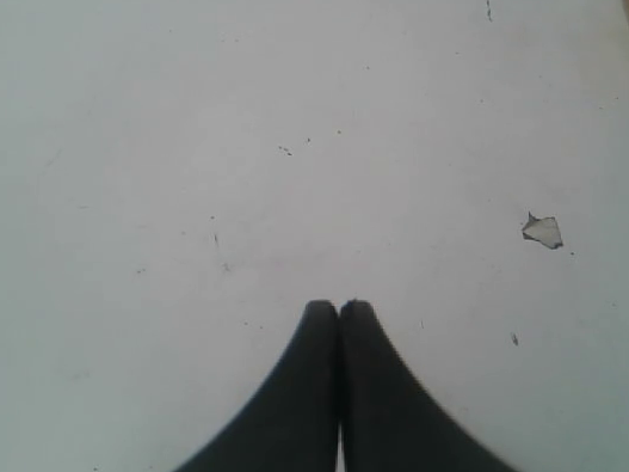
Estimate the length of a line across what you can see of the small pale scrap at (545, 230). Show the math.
Real span: about 1.7 cm
Endpoints: (527, 223), (560, 236)
Span in the image = sqrt((560 - 527)^2 + (236 - 223)^2) = 35 px
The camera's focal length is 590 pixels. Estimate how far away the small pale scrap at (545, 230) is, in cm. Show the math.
Distance = focal length * real span / span in the image = 590 * 1.7 / 35 = 28.7 cm
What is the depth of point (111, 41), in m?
0.349
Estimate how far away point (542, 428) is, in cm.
22.8
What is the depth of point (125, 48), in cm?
34.6
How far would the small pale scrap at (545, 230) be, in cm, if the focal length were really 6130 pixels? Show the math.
Distance = focal length * real span / span in the image = 6130 * 1.7 / 35 = 297.7 cm
